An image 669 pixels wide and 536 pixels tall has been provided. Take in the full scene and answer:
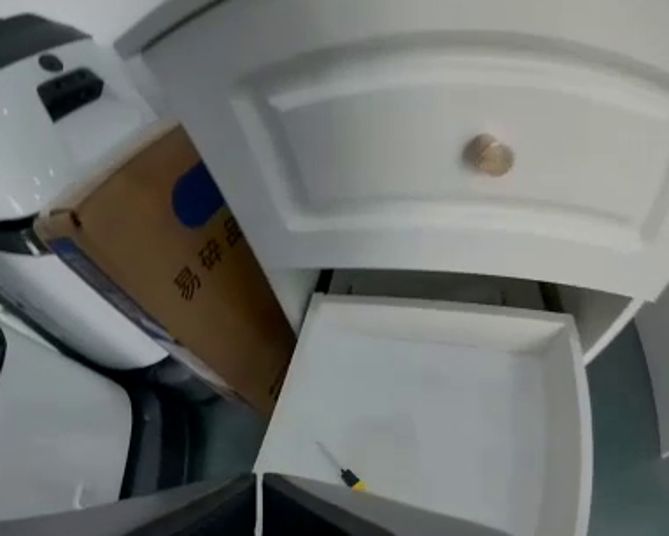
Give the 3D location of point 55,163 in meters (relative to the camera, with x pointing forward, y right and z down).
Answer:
(0.305, -0.456, -0.225)

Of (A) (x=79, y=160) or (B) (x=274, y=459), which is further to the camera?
(A) (x=79, y=160)

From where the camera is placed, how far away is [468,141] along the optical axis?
159mm

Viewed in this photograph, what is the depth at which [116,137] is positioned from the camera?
16.93 inches

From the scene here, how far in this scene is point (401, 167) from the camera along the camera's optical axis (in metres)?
0.181

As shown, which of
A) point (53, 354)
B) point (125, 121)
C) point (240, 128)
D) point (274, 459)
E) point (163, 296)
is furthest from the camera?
point (125, 121)

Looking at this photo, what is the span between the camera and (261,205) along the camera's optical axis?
22.2 centimetres

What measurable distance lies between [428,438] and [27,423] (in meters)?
0.650

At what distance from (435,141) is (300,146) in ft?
0.277

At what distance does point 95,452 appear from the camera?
0.971 ft

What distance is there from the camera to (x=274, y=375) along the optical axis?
0.593m

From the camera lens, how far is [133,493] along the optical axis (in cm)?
32.6

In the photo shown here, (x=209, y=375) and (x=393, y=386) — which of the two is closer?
(x=393, y=386)

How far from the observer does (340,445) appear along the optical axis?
0.296 meters

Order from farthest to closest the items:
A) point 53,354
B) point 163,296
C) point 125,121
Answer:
point 125,121 > point 53,354 > point 163,296

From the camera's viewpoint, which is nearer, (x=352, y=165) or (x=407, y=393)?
(x=352, y=165)

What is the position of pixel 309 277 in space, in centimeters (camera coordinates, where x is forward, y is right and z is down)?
(39.3, -3.6, 1.3)

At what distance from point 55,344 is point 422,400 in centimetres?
89.1

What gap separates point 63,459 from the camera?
226mm

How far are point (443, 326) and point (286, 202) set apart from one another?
0.255 meters

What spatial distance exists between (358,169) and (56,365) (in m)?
0.633

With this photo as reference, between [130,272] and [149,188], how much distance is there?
3.77 inches

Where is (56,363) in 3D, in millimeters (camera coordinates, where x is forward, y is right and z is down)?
(324, -560, 164)
